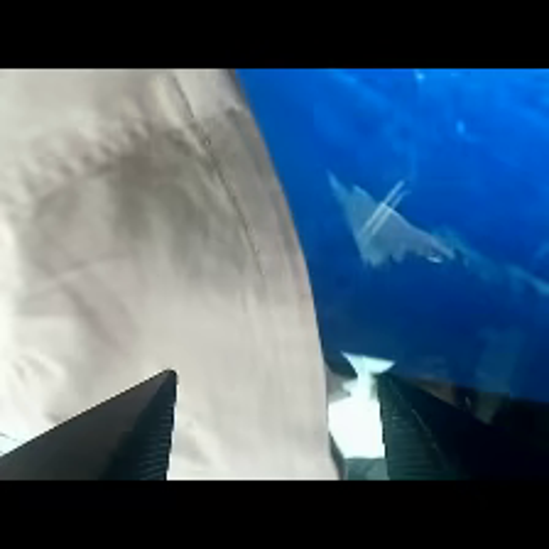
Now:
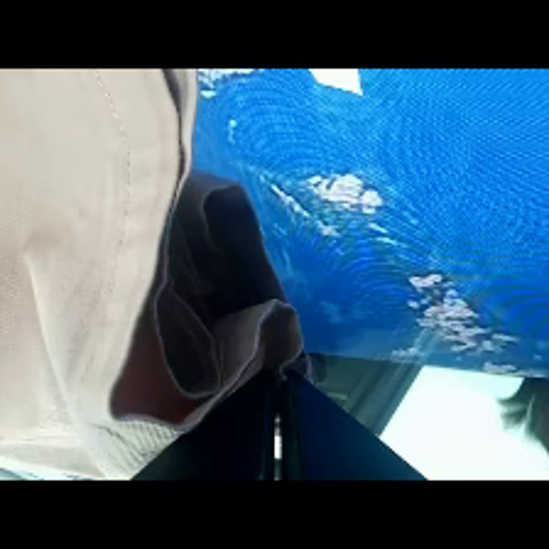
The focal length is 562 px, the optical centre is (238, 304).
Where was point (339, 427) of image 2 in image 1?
on the gripper
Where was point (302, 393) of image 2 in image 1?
on the gripper
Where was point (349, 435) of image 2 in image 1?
on the gripper
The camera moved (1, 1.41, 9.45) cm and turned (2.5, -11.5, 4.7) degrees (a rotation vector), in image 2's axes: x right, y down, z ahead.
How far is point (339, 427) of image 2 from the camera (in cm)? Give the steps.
Match in image 1: it moves with the camera, so can't triangulate
Estimated depth ≈ 12.0 cm
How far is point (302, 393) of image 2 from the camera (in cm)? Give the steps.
Match in image 1: it moves with the camera, so can't triangulate
Estimated depth ≈ 14.0 cm
